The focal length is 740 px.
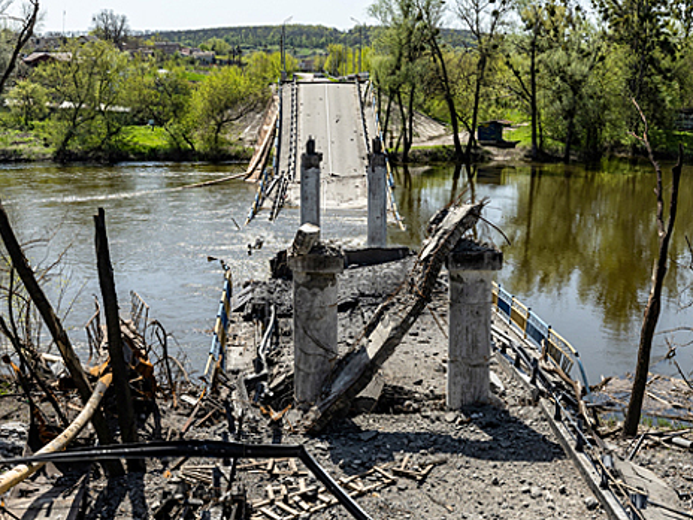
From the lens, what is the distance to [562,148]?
58.0 metres

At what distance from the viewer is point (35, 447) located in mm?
9537

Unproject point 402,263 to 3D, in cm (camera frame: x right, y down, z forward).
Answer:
(161, 11, 2138)

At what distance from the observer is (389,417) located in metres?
11.3

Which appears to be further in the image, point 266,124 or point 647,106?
point 647,106

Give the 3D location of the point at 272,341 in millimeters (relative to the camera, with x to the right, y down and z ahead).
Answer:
(-1588, 1749, 16007)

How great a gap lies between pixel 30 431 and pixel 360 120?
29801 mm

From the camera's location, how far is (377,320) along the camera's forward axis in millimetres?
11496

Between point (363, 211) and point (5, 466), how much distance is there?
78.7 feet

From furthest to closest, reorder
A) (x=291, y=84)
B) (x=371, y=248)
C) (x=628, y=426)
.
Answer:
1. (x=291, y=84)
2. (x=371, y=248)
3. (x=628, y=426)

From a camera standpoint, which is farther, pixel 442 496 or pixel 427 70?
pixel 427 70

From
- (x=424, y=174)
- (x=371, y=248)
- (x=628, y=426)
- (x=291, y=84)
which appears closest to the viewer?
(x=628, y=426)

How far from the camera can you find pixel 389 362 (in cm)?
1418

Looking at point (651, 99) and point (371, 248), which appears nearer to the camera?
point (371, 248)

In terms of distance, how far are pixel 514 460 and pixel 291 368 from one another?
466 centimetres

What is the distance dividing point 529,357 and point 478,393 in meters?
2.55

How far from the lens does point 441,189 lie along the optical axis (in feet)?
150

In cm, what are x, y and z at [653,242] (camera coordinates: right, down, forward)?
(1273, -71, 3076)

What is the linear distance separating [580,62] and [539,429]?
48.4 m

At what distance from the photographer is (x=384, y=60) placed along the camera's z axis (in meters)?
53.9

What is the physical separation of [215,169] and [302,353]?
43.9m

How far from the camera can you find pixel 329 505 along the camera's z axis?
861cm

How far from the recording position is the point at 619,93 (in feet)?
174
